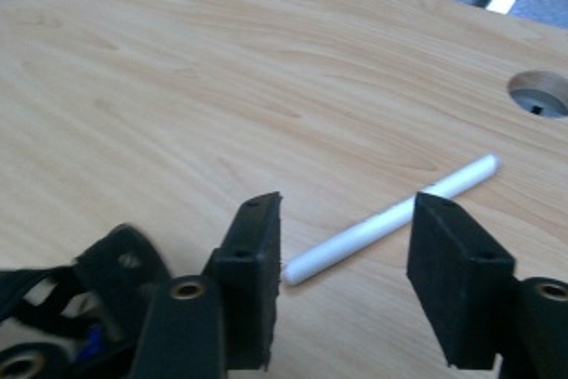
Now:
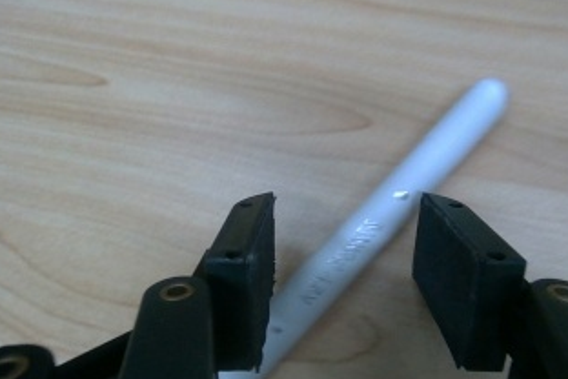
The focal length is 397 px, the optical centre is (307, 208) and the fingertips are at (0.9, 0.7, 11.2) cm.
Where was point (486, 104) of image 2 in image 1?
[485, 166]
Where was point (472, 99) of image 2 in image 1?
[477, 162]
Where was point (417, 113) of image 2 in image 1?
[432, 162]
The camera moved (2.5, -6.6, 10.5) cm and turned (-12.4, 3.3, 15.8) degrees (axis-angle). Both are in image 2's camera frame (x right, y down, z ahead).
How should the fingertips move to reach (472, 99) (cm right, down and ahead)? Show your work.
Match in image 1: (477, 162)
Lens distortion: small
With the camera's turn undone = (477, 162) rotated by (12.4, -3.3, -15.8) degrees = (429, 30)
Parallax in y = 30 - 99 = -69 px
Pixels from centre = 30 - 208 = -178 px
Depth = (focal length * move down - pixels from centre * move ahead) / parallax = (397 * (-6.6) - (-178) * 10.5) / (-69) = (-2620.2 - (-1869)) / (-69) = -751.2 / (-69) = 10.9 cm
Right of the camera = (x - centre x) * depth / focal length = (472 - 307) * 10.9 / 397 = 4.5 cm
Down from the camera = (y - centre y) * depth / focal length = (99 - 208) * 10.9 / 397 = -3.0 cm
From the fingertips = (right, down, depth) - fingertips = (4.5, -3.0, 10.9) - (0.9, 0.7, 11.2) = (3.6, -3.7, -0.3) cm
Is that point where the fingertips would close? no
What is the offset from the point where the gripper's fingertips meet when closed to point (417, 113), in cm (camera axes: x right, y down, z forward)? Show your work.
Match in image 1: (432, 162)
Lens distortion: small
With the camera's turn undone = (432, 162) rotated by (12.4, -3.3, -15.8) degrees = (384, 42)
Parallax in y = 42 - 113 = -71 px
Pixels from centre = 42 - 208 = -166 px
Depth = (focal length * move down - pixels from centre * move ahead) / parallax = (397 * (-6.6) - (-166) * 10.5) / (-71) = (-2620.2 - (-1743)) / (-71) = -877.2 / (-71) = 12.4 cm
Right of the camera = (x - centre x) * depth / focal length = (417 - 307) * 12.4 / 397 = 3.4 cm
Down from the camera = (y - centre y) * depth / focal length = (113 - 208) * 12.4 / 397 = -3.0 cm
From the fingertips = (right, down, depth) - fingertips = (3.4, -3.0, 12.4) - (0.9, 0.7, 11.2) = (2.5, -3.7, 1.2) cm
Is that point where the fingertips would close? no
